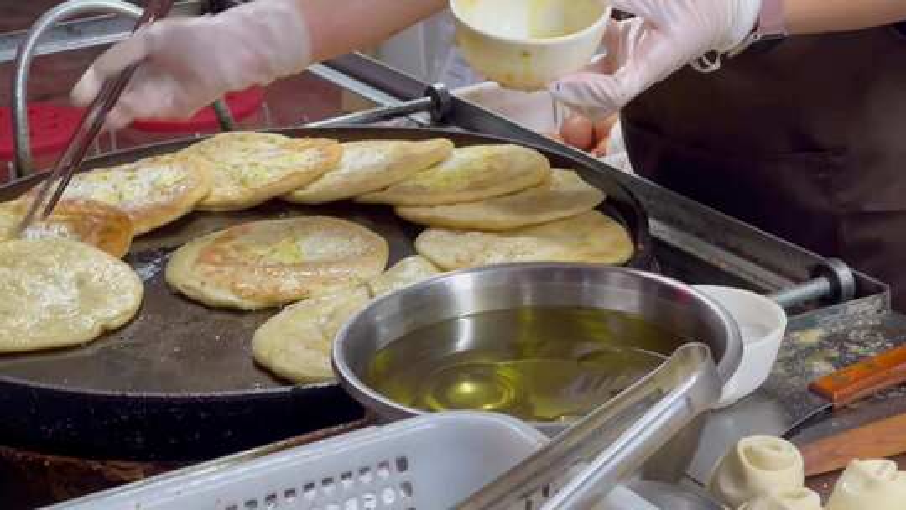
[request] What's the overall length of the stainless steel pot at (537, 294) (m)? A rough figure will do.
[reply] Around 0.21 metres
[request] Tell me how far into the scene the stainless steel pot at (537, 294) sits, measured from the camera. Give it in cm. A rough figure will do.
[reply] Around 106 centimetres
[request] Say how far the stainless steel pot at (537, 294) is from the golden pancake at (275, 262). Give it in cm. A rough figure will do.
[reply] Around 26 centimetres
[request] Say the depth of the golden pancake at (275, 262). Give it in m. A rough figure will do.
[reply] Around 1.25 metres
